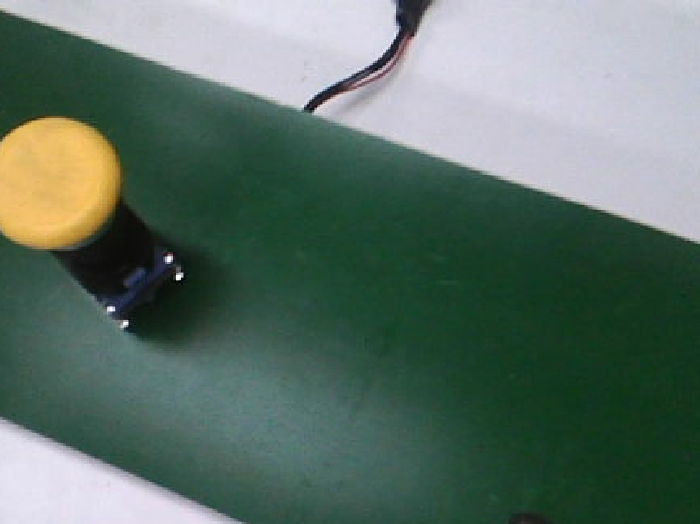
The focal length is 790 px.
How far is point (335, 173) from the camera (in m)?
0.278
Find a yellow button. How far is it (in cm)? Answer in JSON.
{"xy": [54, 177], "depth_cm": 19.5}
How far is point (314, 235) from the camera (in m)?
0.274
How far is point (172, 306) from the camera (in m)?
0.273
